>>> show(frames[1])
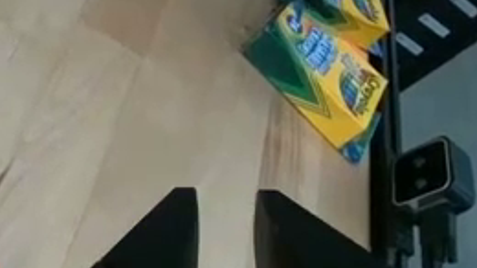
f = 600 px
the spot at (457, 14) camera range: 797 mm
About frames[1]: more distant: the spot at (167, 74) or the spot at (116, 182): The spot at (167, 74)
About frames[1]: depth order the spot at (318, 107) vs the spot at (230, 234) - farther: The spot at (318, 107)
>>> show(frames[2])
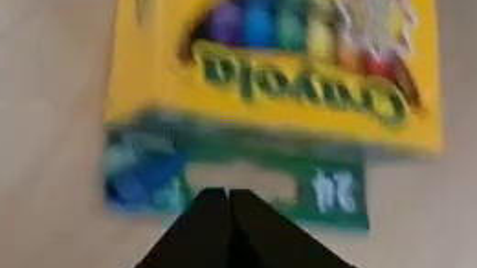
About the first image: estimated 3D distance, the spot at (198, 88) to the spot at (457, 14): 537 mm
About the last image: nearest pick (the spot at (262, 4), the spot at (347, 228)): The spot at (262, 4)
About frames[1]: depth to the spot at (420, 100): 2463 mm
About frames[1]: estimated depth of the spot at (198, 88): 374 mm
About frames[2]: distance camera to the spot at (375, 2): 135 mm
